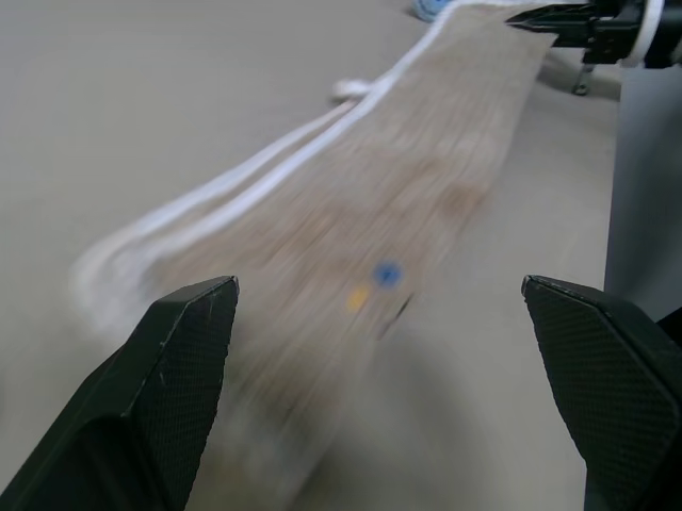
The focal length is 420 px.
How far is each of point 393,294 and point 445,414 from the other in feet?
0.158

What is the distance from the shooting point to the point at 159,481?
0.062m

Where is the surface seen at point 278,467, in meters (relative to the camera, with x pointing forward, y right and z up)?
(0.116, -0.018, -0.058)

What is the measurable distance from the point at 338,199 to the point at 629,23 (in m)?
0.307

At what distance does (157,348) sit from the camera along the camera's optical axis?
0.211 feet

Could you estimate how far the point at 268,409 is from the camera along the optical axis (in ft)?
0.410

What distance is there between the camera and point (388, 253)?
0.179 meters

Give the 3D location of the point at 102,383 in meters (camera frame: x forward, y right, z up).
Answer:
(0.060, -0.035, -0.018)

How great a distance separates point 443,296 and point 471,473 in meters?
0.068

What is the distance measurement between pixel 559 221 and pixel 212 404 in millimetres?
215

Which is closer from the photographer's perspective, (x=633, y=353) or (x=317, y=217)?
(x=633, y=353)

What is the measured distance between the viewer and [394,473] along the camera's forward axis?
12.4 centimetres

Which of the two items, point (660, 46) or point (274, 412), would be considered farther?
point (660, 46)

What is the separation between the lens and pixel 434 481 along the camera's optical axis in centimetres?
12.5

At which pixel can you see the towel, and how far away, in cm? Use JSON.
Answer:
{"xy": [427, 180], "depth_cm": 22.2}

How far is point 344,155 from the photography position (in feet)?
0.758

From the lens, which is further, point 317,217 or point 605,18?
point 605,18

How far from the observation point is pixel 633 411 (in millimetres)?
64
